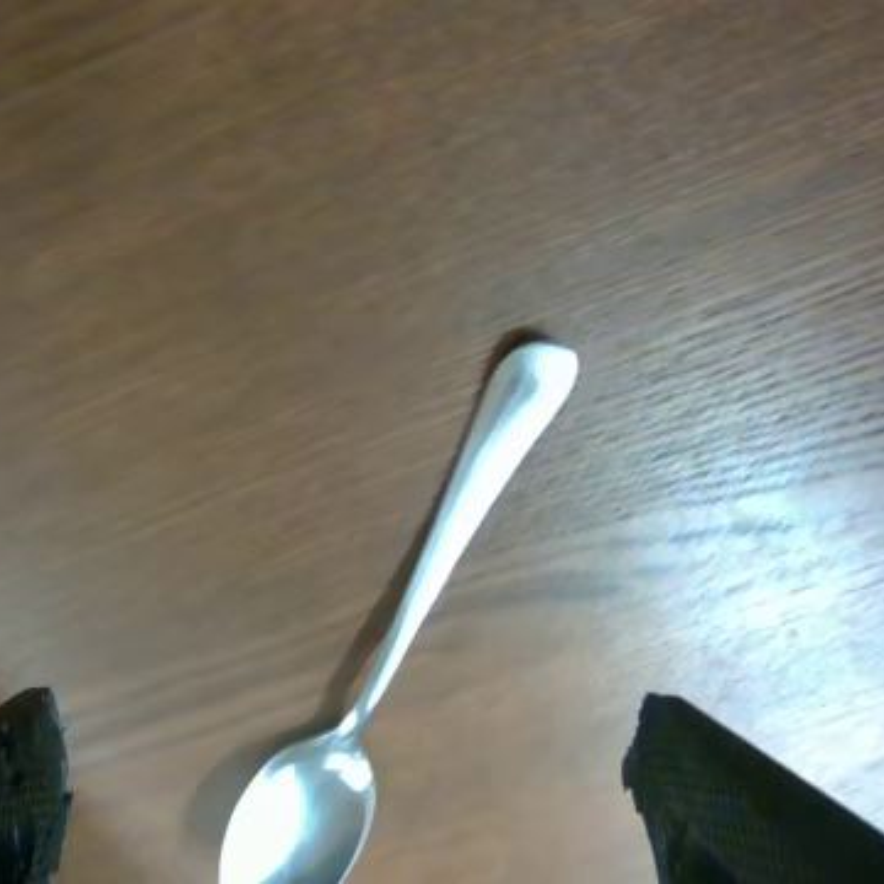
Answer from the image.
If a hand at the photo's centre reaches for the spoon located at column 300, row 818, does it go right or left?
Left
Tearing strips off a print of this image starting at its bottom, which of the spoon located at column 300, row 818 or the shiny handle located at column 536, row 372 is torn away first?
The spoon
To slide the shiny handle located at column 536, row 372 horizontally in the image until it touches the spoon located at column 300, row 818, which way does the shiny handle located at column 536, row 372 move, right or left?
Left
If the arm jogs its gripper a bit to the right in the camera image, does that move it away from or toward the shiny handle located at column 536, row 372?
Toward
